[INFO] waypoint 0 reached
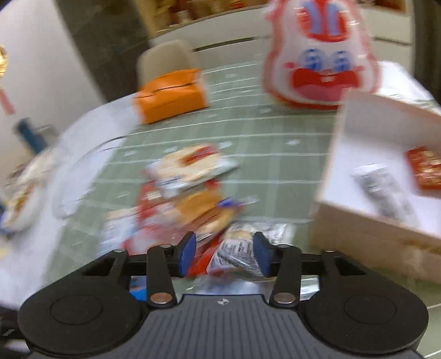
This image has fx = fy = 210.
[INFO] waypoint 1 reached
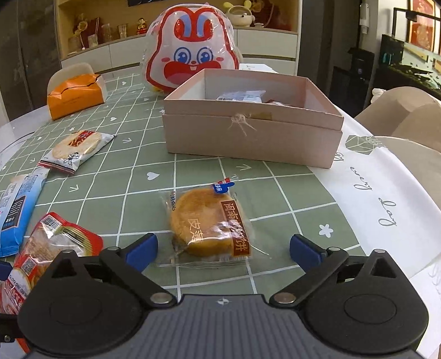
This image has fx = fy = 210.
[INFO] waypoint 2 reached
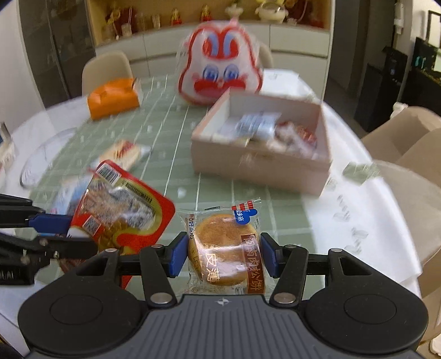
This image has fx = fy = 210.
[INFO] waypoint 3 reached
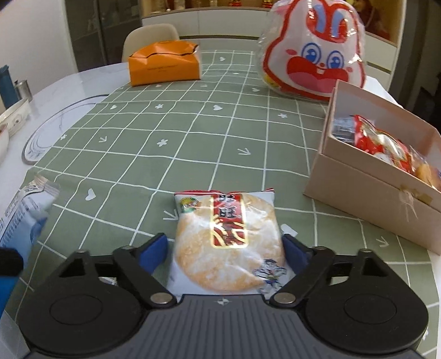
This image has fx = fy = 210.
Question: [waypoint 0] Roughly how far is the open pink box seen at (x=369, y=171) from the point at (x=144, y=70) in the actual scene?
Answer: 1366 millimetres

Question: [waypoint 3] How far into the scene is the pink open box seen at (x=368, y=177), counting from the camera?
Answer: 140 millimetres

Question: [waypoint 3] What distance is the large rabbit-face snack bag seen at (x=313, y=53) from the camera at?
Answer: 276 millimetres

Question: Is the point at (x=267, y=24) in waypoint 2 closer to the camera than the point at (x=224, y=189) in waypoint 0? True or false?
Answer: false

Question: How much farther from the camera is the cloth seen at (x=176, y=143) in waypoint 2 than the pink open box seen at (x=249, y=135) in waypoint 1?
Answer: 179 millimetres

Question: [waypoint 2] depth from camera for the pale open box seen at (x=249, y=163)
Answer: 286 millimetres

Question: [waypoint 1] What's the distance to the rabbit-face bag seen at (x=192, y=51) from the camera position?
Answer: 371 millimetres

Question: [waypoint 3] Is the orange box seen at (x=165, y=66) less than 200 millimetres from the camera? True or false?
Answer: false

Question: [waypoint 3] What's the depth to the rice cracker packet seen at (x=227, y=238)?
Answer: 125 millimetres

